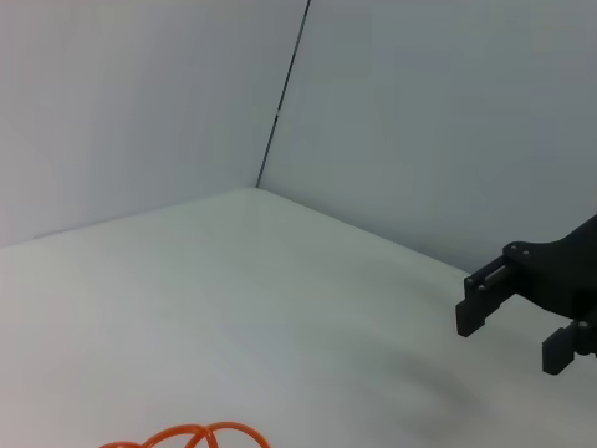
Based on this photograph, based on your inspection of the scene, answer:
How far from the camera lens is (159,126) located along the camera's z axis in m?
0.690

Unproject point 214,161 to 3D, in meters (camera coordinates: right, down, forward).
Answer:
(-0.090, -0.067, 0.808)

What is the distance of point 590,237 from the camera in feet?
1.531

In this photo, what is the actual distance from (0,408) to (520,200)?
577 mm

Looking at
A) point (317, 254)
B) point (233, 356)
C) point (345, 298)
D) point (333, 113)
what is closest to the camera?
point (233, 356)

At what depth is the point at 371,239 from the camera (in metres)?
0.854

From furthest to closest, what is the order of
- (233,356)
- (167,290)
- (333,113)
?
(333,113) → (167,290) → (233,356)

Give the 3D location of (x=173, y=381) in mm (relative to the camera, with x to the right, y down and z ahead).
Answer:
(-77, 98, 469)

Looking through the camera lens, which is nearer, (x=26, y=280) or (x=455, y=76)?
(x=26, y=280)

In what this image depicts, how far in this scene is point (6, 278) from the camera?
21.02 inches

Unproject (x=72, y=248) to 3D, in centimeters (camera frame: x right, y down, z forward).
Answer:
(-18.3, 2.0, 61.2)

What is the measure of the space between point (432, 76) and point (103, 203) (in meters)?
0.372

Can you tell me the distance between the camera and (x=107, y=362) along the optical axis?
0.467m

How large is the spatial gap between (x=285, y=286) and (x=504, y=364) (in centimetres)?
19.3

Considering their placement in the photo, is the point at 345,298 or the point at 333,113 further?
the point at 333,113

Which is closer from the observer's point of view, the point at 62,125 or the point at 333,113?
the point at 62,125

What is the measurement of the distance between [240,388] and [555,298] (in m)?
0.199

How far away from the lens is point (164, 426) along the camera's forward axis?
1.391 ft

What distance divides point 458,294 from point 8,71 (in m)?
0.469

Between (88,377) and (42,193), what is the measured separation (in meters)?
0.199

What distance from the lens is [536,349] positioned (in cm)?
68.4

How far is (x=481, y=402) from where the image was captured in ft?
1.831

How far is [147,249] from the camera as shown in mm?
650
